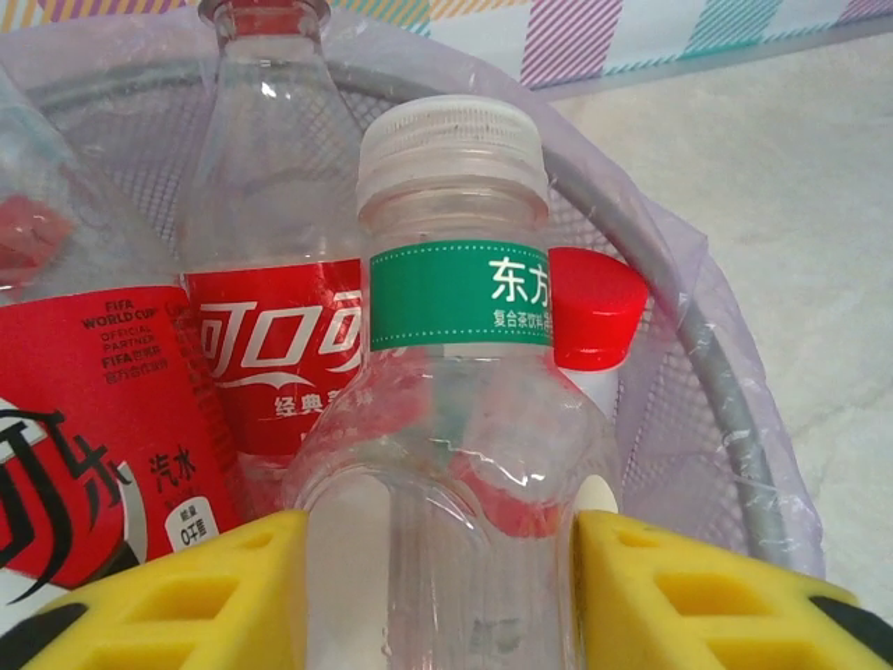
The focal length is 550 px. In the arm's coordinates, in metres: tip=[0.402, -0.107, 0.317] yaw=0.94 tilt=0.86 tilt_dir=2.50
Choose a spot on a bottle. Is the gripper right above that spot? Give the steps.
Bottle: at (484, 475)
Spot straight below the gripper: (443, 544)
Gap right in the picture ≈ 0.006 m
Gap up in the picture ≈ 0.009 m
Picture right, in the arm's axes = (cos(yaw), sin(yaw)) = (cos(0.94), sin(0.94)) = (0.590, 0.808)
Picture up, in the arm's axes = (-sin(yaw), cos(yaw)) = (-0.808, 0.590)
Move = gap right · picture right + gap up · picture up = 0.006 · (0.590, 0.808) + 0.009 · (-0.808, 0.590) = (-0.004, 0.010) m
New position = tip + move = (0.402, -0.107) + (-0.004, 0.010) = (0.398, -0.097) m
Length of the move = √((-0.004)² + 0.010²) = 0.011 m
Lined up (within 0.02 m)? 0.011 < 0.02, so yes
